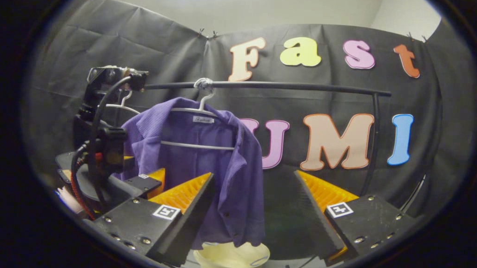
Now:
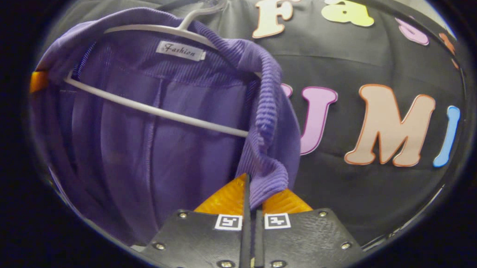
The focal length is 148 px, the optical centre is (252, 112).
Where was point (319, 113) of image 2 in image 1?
[278, 138]
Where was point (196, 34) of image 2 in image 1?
[208, 111]
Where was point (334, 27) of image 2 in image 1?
[288, 70]
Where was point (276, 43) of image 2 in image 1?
[246, 88]
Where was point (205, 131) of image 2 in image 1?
[219, 151]
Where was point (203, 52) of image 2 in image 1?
[212, 119]
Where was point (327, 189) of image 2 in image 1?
[293, 189]
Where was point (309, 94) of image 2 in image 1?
[270, 126]
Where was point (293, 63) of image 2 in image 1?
[258, 103]
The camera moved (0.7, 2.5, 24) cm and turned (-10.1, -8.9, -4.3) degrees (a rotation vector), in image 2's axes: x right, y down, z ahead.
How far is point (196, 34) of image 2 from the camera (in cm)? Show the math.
Same point in image 1: (208, 111)
Lens distortion: too large to triangulate
Depth: about 13.2 cm
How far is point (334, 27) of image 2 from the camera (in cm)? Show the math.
Same point in image 1: (288, 70)
Lens distortion: too large to triangulate
Depth: about 44.1 cm
